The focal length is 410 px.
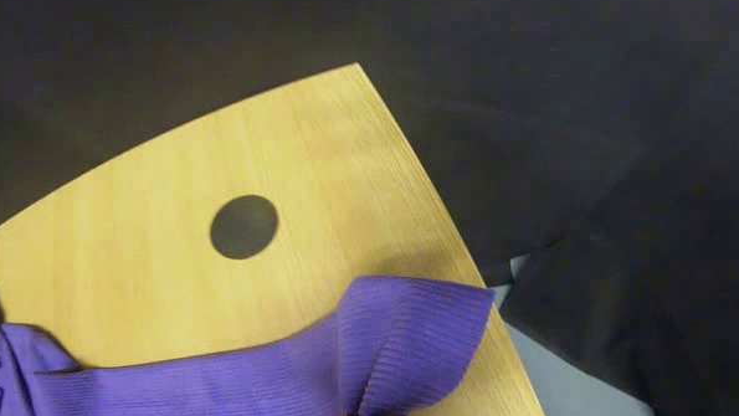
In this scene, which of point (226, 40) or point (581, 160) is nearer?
point (226, 40)

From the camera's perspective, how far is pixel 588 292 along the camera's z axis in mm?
674

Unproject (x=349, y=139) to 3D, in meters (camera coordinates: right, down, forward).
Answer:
(-0.016, -0.067, 0.335)

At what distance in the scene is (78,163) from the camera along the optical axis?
0.308 m

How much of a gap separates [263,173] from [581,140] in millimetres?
383

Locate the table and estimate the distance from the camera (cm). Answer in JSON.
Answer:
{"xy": [140, 237], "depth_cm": 29.8}

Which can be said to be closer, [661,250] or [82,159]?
[82,159]

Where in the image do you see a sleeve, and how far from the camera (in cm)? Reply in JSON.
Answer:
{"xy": [252, 399], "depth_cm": 22.0}

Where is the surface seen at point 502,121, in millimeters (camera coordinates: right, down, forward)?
(148, -113, 420)

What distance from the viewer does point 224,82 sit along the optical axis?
30.2 centimetres

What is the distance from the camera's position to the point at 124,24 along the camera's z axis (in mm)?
193

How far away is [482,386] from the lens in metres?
0.215

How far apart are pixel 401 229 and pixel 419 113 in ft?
0.591

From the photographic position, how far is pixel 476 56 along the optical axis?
33.5 centimetres

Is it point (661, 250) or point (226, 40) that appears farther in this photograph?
point (661, 250)

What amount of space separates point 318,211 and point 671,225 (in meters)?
0.512

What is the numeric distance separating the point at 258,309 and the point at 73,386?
0.572 ft

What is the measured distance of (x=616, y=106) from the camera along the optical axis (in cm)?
38.1

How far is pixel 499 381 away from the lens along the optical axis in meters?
0.215
